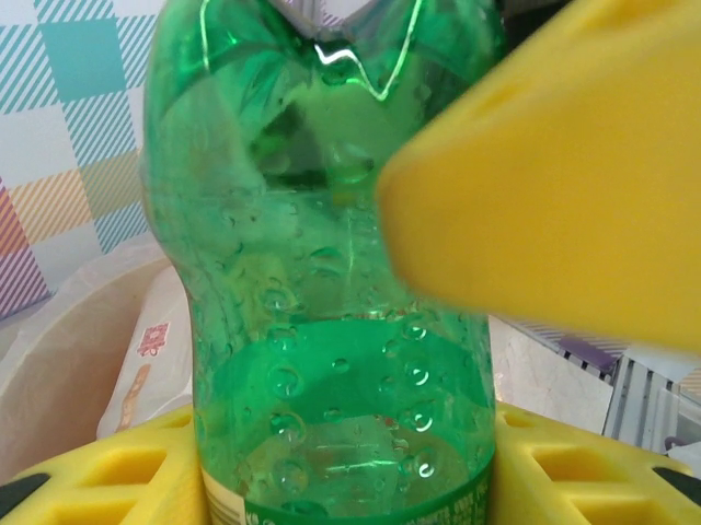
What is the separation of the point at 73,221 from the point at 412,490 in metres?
0.679

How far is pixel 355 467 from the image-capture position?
60mm

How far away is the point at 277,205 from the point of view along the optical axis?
0.062m

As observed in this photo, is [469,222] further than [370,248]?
No

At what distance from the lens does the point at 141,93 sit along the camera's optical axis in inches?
24.02

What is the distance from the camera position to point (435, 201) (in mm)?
41

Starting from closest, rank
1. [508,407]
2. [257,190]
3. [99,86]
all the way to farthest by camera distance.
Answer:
[257,190] → [508,407] → [99,86]

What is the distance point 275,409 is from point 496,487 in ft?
0.126

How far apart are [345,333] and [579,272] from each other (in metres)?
0.034

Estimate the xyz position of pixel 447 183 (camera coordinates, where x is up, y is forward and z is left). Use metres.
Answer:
(0.007, 0.040, -0.010)

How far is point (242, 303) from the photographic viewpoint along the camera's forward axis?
0.217ft

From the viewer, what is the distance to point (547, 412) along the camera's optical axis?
0.604 metres

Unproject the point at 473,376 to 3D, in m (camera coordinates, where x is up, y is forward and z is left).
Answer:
(-0.018, 0.068, -0.020)

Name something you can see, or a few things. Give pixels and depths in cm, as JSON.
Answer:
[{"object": "green bottle", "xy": [329, 328], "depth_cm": 6.3}]

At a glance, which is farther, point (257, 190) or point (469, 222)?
point (257, 190)

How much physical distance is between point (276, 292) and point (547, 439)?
2.03 inches

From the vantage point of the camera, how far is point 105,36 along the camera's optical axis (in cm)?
52.3

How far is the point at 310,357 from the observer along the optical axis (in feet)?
0.206
